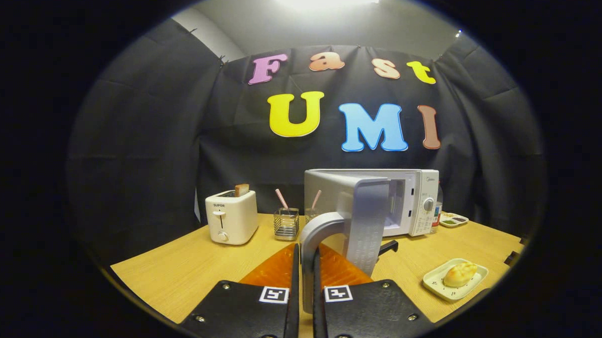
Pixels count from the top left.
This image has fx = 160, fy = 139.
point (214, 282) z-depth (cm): 21.6
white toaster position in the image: (231, 216)
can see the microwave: 1
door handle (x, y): (311, 253)
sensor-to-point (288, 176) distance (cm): 81.7
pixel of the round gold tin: no round gold tin in view
